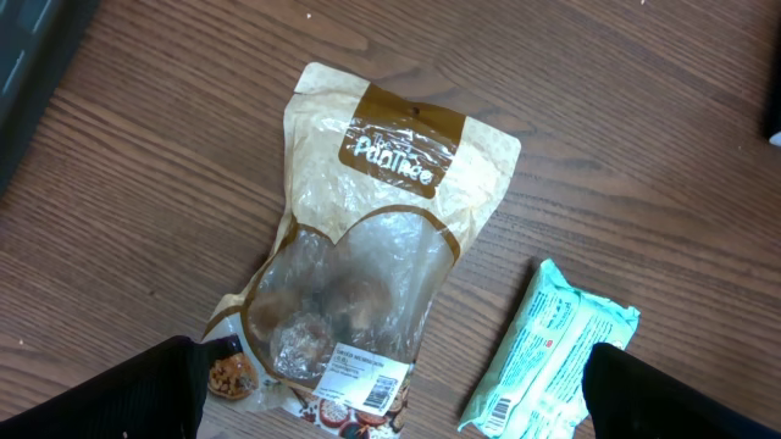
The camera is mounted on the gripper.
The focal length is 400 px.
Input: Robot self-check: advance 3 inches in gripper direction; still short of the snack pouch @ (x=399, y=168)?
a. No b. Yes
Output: b
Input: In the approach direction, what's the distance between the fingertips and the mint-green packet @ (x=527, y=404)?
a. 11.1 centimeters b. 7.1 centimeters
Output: a
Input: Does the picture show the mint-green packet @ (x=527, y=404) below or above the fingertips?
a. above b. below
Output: b
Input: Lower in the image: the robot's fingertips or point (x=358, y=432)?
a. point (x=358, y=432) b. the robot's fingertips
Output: a
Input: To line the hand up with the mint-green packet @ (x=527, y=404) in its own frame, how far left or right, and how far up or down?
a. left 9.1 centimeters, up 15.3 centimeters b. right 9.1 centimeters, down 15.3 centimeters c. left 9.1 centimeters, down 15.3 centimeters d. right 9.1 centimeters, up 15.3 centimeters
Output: b
